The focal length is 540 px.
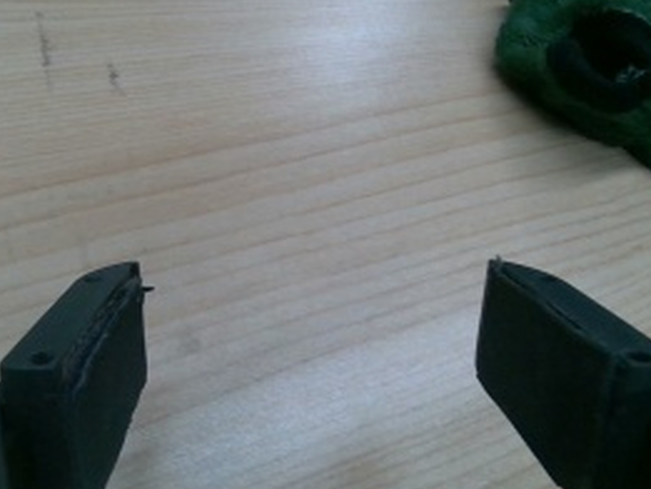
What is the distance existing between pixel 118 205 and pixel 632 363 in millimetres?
130

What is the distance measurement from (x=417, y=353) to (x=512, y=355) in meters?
0.056

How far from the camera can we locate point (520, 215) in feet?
0.605

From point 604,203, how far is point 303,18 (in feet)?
0.424

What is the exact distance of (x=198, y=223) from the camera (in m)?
0.156

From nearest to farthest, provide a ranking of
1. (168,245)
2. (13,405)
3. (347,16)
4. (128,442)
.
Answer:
(13,405), (128,442), (168,245), (347,16)

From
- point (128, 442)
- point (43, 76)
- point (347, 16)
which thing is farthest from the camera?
point (347, 16)

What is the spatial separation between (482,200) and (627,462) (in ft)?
0.388

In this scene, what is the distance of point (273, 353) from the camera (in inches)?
5.50

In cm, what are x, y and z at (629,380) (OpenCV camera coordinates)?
(3.8, 1.7, 7.2)

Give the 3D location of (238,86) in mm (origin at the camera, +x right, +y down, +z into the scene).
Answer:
(-31, -55, 190)

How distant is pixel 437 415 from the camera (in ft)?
0.462

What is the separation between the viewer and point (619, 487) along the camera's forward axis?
75mm

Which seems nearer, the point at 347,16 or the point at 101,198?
the point at 101,198

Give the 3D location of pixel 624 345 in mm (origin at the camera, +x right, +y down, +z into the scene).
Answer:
(39, 13, 75)

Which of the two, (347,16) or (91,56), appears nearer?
(91,56)

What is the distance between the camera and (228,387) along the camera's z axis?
0.433ft

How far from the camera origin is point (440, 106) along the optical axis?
20.5 centimetres

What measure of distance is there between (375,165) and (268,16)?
0.264ft

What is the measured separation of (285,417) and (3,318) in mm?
76

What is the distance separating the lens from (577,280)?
176 millimetres

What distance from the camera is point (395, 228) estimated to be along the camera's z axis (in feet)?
0.559

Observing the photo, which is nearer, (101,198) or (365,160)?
(101,198)
